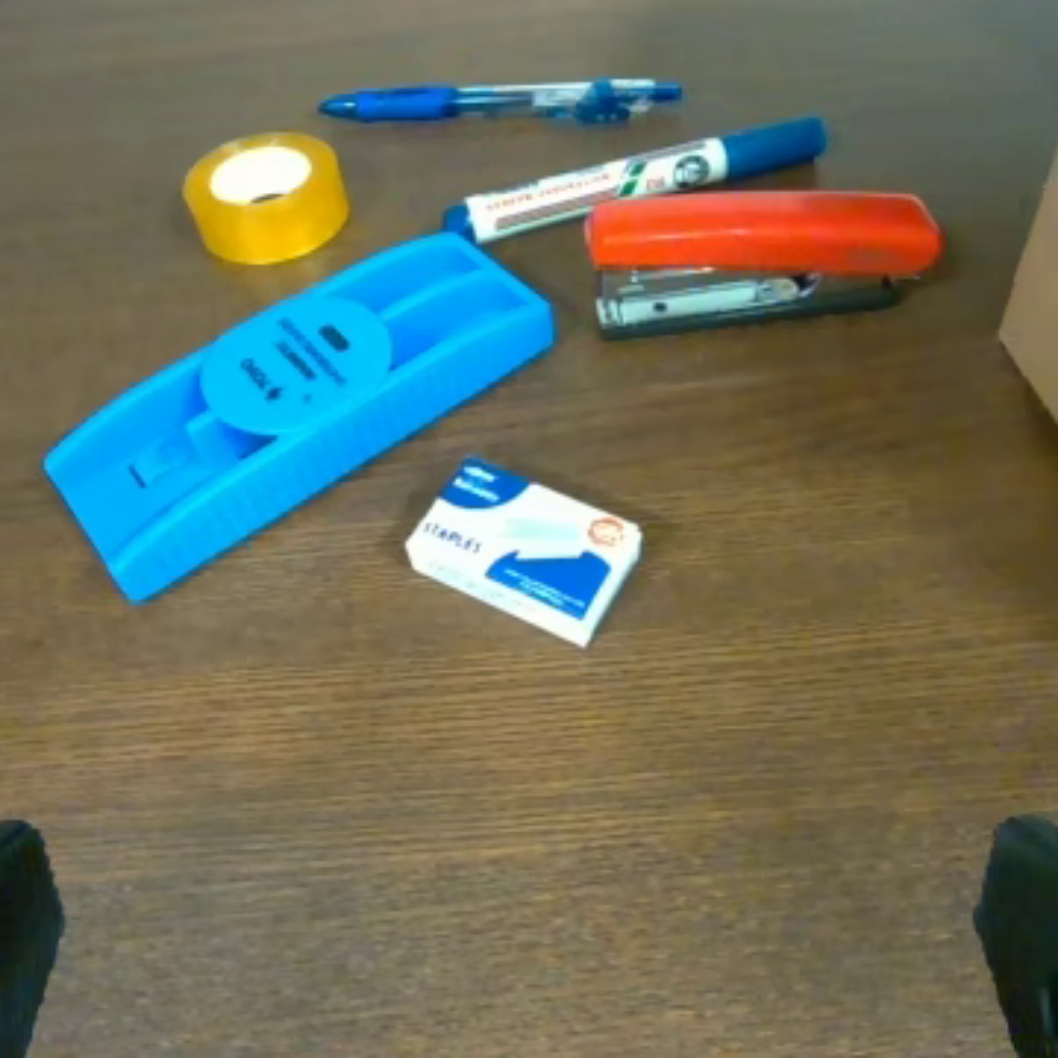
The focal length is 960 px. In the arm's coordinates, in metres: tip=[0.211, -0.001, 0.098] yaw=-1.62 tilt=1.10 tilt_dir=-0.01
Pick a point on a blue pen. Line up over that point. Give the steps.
Blue pen: at (603, 101)
Spot straight below the gripper: (570, 1044)
Offset right in the image ≈ 0.019 m
Offset up in the image ≈ 0.321 m
Image right, in the arm's axes = (cos(yaw), sin(yaw)) = (cos(-1.62), sin(-1.62)) = (-0.049, -0.999)
Image up, in the arm's axes = (-sin(yaw), cos(yaw)) = (0.999, -0.049)
Move = offset right × image right + offset up × image up = 0.019 × (-0.049, -0.999) + 0.321 × (0.999, -0.049) = (0.320, -0.035) m
Target = tip + move = (0.211, -0.001) + (0.320, -0.035) = (0.531, -0.036) m
Distance to move = √(0.320² + (-0.035)²) = 0.322 m
Lined up before moving (within 0.02 m)? 0.322 ≥ 0.02, so no
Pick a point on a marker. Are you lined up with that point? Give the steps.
Marker: at (501, 216)
Spot straight below the gripper: (570, 1044)
Offset right in the image ≈ -0.018 m
Offset up in the image ≈ 0.245 m
Image right, in the arm's axes = (cos(yaw), sin(yaw)) = (cos(-1.62), sin(-1.62)) = (-0.049, -0.999)
Image up, in the arm's axes = (-sin(yaw), cos(yaw)) = (0.999, -0.049)
Move = offset right × image right + offset up × image up = -0.018 × (-0.049, -0.999) + 0.245 × (0.999, -0.049) = (0.246, 0.006) m
Target = tip + move = (0.211, -0.001) + (0.246, 0.006) = (0.457, 0.005) m
Distance to move = √(0.246² + 0.006²) = 0.246 m
Lined up (within 0.02 m)? 0.246 ≥ 0.02, so no
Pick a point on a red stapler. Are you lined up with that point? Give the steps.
Red stapler: at (721, 260)
Spot straight below the gripper: (570, 1044)
Offset right in the image ≈ 0.048 m
Offset up in the image ≈ 0.197 m
Image right, in the arm's axes = (cos(yaw), sin(yaw)) = (cos(-1.62), sin(-1.62)) = (-0.049, -0.999)
Image up, in the arm's axes = (-sin(yaw), cos(yaw)) = (0.999, -0.049)
Move = offset right × image right + offset up × image up = 0.048 × (-0.049, -0.999) + 0.197 × (0.999, -0.049) = (0.194, -0.058) m
Target = tip + move = (0.211, -0.001) + (0.194, -0.058) = (0.405, -0.059) m
Distance to move = √(0.194² + (-0.058)²) = 0.202 m
Lined up (within 0.02 m)? 0.202 ≥ 0.02, so no
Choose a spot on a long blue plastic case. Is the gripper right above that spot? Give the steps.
Long blue plastic case: at (213, 451)
Spot straight below the gripper: (570, 1044)
Offset right in the image ≈ -0.093 m
Offset up in the image ≈ 0.141 m
Image right, in the arm's axes = (cos(yaw), sin(yaw)) = (cos(-1.62), sin(-1.62)) = (-0.049, -0.999)
Image up, in the arm's axes = (-sin(yaw), cos(yaw)) = (0.999, -0.049)
Move = offset right × image right + offset up × image up = -0.093 × (-0.049, -0.999) + 0.141 × (0.999, -0.049) = (0.145, 0.086) m
Target = tip + move = (0.211, -0.001) + (0.145, 0.086) = (0.356, 0.085) m
Distance to move = √(0.145² + 0.086²) = 0.169 m
Lined up (within 0.02 m)? 0.169 ≥ 0.02, so no
